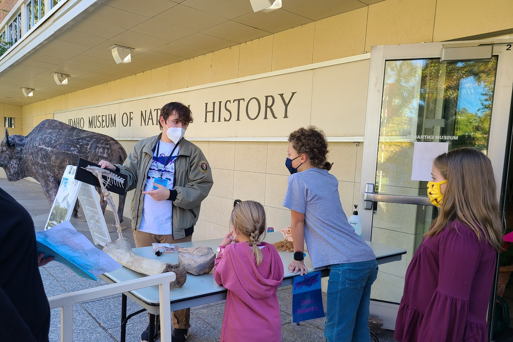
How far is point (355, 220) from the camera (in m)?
3.420
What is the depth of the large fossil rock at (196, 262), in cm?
230.7
